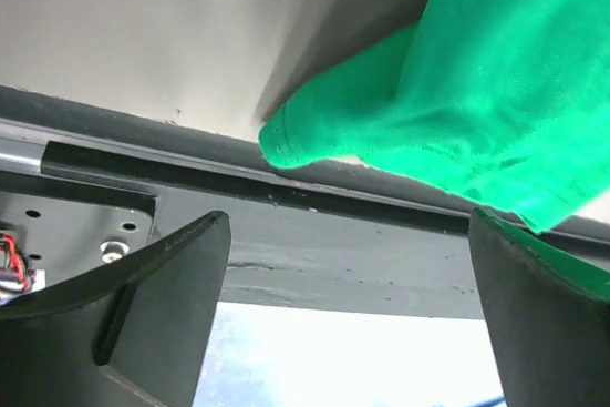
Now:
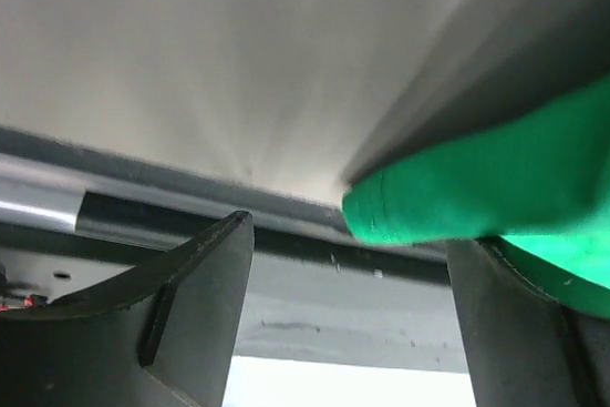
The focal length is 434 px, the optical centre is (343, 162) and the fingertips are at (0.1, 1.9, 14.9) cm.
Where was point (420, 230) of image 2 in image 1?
[311, 150]
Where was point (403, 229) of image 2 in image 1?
[299, 150]
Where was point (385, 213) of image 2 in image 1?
[286, 138]
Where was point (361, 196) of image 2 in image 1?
[270, 127]
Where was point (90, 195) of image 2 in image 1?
[52, 144]
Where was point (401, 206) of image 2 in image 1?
[296, 131]
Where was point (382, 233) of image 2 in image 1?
[285, 155]
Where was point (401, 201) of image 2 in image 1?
[299, 125]
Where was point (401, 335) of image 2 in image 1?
[347, 273]
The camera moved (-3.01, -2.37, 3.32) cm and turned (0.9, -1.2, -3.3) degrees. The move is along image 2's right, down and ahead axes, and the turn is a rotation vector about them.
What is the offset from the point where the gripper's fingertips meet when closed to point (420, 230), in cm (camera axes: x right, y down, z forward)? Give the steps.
Same point in image 1: (311, 150)
Lens distortion: small
Corrected for the turn = (311, 150) rotated by (-0.9, 1.2, 3.3) degrees = (321, 155)
Parallax in x = 321 − 420 = -99 px
Pixels from centre = 321 − 343 = -22 px
Depth = (focal length × move right − pixels from centre × move ahead) / parallax = (434 × (-3.01) − (-22) × 3.32) / (-99) = (-1306.34 − (-73.04)) / (-99) = -1233.3 / (-99) = 12.5 cm
Right of the camera = (x − centre x) × depth / focal length = (420 − 343) × 12.5 / 434 = 2.2 cm
Down from the camera = (y − centre y) × depth / focal length = (230 − 162) × 12.5 / 434 = 2.0 cm
From the fingertips = (right, down, depth) − fingertips = (2.2, 2.0, 12.5) − (0.1, 1.9, 14.9) = (2.1, 0.1, -2.4) cm
Between the fingers? maybe
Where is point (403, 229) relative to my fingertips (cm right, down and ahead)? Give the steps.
Same point in image 1: (299, 150)
Lens distortion: small
Corrected for the turn = (299, 150) rotated by (-0.9, 1.2, 3.3) degrees = (309, 155)
Parallax in x = 309 − 403 = -94 px
Pixels from centre = 309 − 343 = -34 px
Depth = (focal length × move right − pixels from centre × move ahead) / parallax = (434 × (-3.01) − (-34) × 3.32) / (-94) = (-1306.34 − (-112.88)) / (-94) = -1193.46 / (-94) = 12.7 cm
Right of the camera = (x − centre x) × depth / focal length = (403 − 343) × 12.7 / 434 = 1.8 cm
Down from the camera = (y − centre y) × depth / focal length = (229 − 162) × 12.7 / 434 = 2.0 cm
From the fingertips = (right, down, depth) − fingertips = (1.8, 2.0, 12.7) − (0.1, 1.9, 14.9) = (1.7, 0.1, -2.2) cm
Between the fingers? maybe
